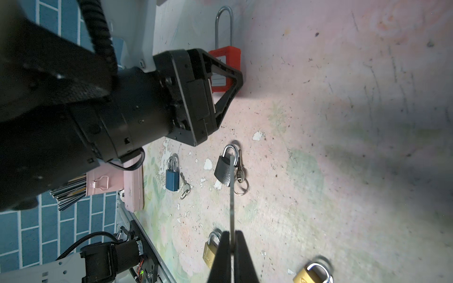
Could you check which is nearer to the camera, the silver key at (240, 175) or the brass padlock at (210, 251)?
silver key
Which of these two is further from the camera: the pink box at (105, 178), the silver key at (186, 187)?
pink box
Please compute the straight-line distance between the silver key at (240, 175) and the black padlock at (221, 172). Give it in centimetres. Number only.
2.6
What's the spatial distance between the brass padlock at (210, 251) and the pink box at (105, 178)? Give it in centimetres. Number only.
41.5
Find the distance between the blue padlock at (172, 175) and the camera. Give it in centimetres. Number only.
31.3
